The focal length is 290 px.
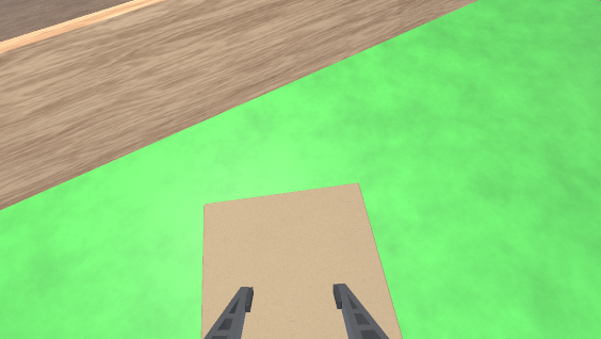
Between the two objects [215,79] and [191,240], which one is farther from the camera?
[215,79]

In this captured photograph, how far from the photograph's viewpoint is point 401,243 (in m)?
0.315

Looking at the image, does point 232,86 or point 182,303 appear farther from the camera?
point 232,86

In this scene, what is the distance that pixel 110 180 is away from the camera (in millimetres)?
358

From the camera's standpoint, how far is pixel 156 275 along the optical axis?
0.984 ft

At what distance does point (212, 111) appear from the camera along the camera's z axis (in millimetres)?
499

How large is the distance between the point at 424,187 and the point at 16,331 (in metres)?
0.445

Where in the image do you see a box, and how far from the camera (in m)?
(294, 273), 0.218 m

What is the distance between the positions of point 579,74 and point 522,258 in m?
0.328

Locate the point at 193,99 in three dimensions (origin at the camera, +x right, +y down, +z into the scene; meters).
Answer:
(-0.170, -0.110, 0.460)

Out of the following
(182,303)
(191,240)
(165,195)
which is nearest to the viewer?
(182,303)

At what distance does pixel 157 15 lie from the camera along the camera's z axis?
34.4cm

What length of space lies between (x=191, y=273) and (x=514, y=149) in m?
0.412

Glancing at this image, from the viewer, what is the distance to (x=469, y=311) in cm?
28.0

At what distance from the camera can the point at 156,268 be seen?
304 millimetres

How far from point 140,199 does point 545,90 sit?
0.567 meters

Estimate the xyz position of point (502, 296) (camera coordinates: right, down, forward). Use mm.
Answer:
(195, 124, 287)

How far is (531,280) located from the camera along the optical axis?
0.965 ft
